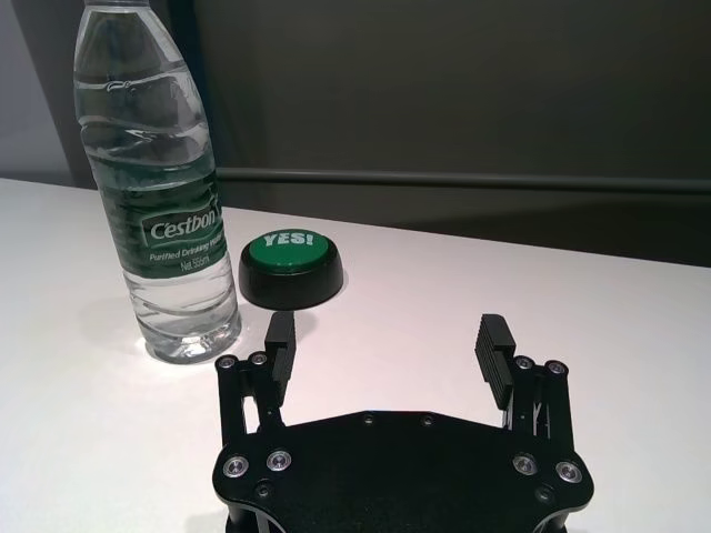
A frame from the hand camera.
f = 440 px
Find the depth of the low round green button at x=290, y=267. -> Looking through the camera, the low round green button at x=290, y=267 is about 12.4 in away.
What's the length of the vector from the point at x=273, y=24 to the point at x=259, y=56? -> The Euclidean distance from the point at x=273, y=24 to the point at x=259, y=56 measures 2.4 in.
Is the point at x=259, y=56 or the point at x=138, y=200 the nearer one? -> Between the point at x=259, y=56 and the point at x=138, y=200, the one closer to the camera is the point at x=138, y=200.
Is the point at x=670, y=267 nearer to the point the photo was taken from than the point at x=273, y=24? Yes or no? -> Yes
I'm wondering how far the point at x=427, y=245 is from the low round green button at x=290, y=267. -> The straight-line distance between the low round green button at x=290, y=267 and the point at x=427, y=245 is 5.8 in.
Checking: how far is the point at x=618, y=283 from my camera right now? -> The depth of the point at x=618, y=283 is 13.7 in.
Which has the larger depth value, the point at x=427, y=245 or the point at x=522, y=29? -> Of the two, the point at x=427, y=245 and the point at x=522, y=29, the farther is the point at x=522, y=29.
